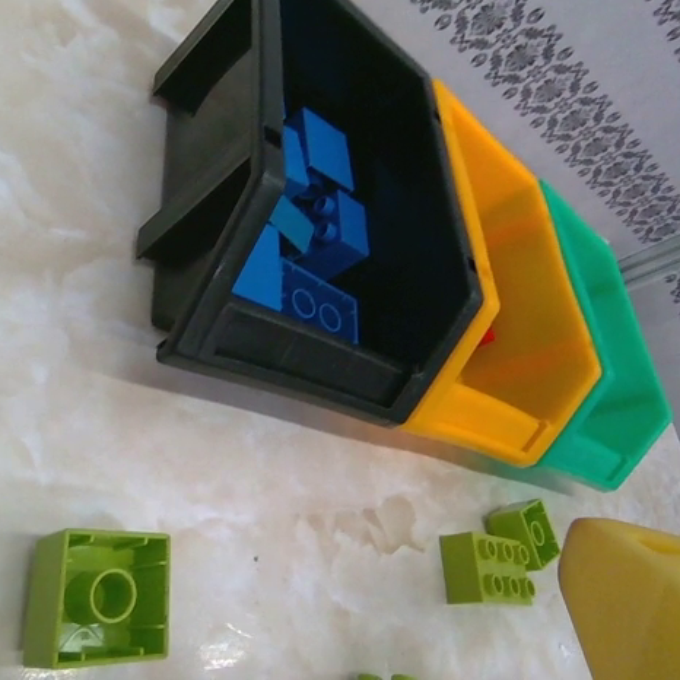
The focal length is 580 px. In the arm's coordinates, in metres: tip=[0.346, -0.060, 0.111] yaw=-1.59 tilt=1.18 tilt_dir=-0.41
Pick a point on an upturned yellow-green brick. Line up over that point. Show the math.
Upturned yellow-green brick: at (98, 596)
Where the gripper would land: (58, 593)
Offset right in the picture ≈ 0.013 m
Offset up in the picture ≈ 0.000 m
Picture right, in the arm's axes = (cos(yaw), sin(yaw)) = (cos(-1.59), sin(-1.59)) = (-0.019, -1.000)
Picture up, in the arm's axes = (-sin(yaw), cos(yaw)) = (1.000, -0.019)
Move = offset right · picture right + offset up · picture up = 0.013 · (-0.019, -1.000) + 0.000 · (1.000, -0.019) = (0.000, -0.013) m
Goal = tip + move = (0.346, -0.060) + (0.000, -0.013) = (0.346, -0.073) m
Distance to move = √(0.000² + (-0.013)²) = 0.013 m
Already lined up (within 0.02 m)? 0.013 < 0.02, so yes
